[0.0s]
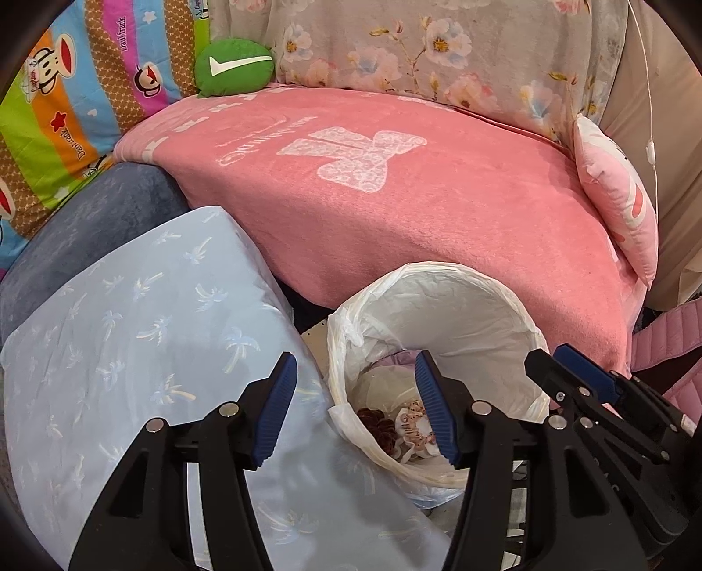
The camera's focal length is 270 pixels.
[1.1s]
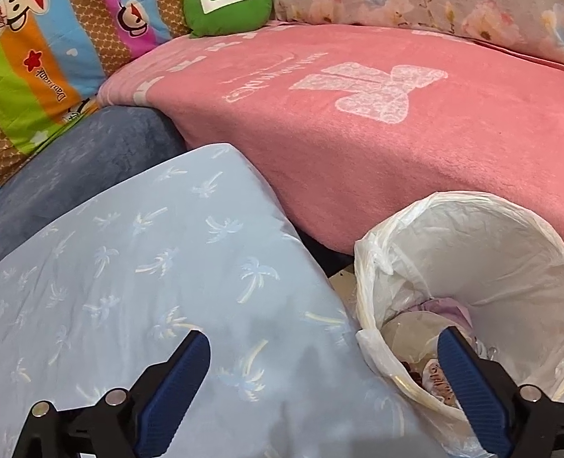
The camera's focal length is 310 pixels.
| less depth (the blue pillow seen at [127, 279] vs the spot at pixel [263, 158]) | blue pillow seen at [127, 279] |
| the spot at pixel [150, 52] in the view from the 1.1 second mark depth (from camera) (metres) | 0.933 |
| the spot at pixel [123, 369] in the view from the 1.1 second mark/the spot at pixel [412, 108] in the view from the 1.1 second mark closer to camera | spot at pixel [123, 369] in the view from the 1.1 second mark |
